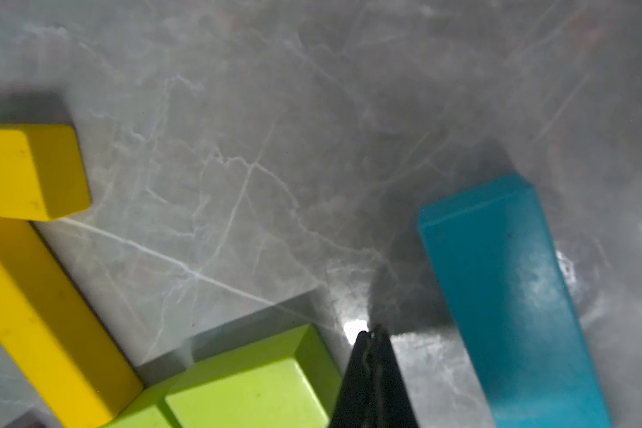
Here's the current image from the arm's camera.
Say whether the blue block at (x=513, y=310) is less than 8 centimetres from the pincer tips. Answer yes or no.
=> yes
